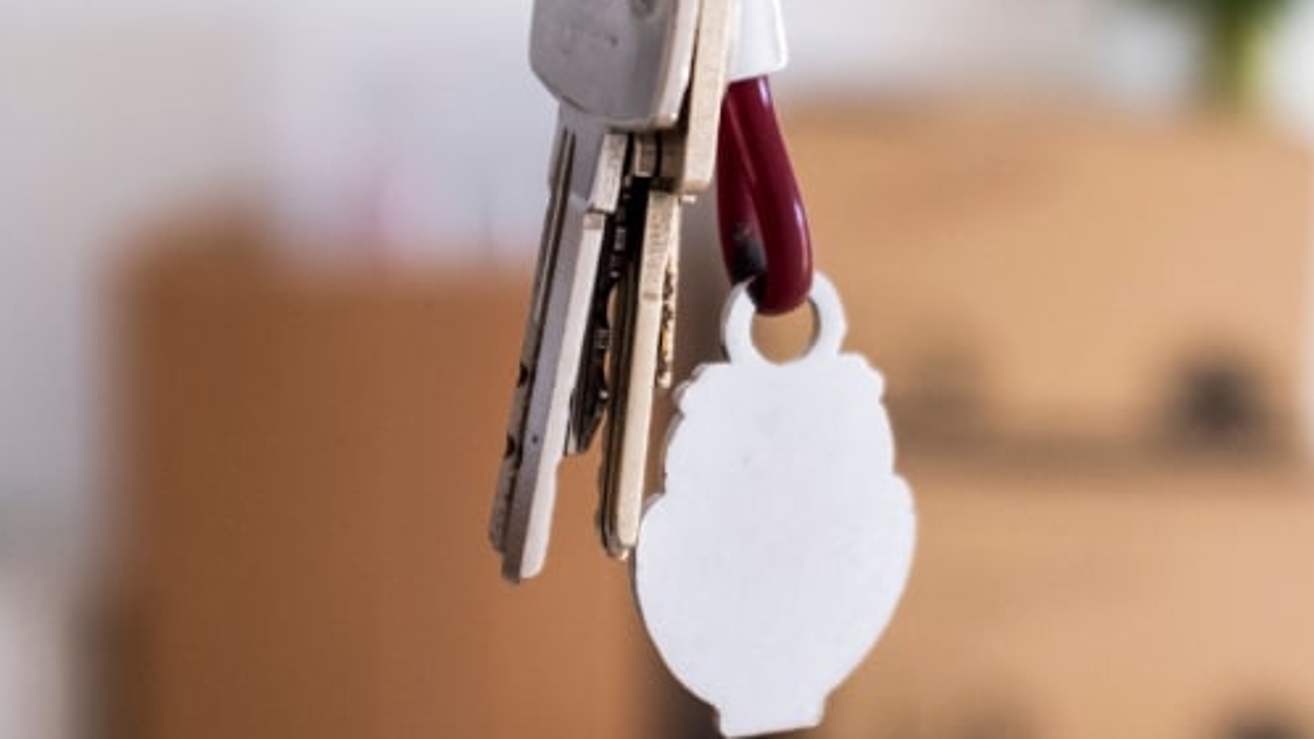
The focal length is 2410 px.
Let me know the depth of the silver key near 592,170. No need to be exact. 25 centimetres
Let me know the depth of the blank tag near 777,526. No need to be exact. 25 centimetres
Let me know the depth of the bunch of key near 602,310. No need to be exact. 27 centimetres
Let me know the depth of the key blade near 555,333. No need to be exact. 26 centimetres
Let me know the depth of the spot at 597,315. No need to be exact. 27 centimetres
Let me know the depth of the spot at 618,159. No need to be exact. 25 centimetres
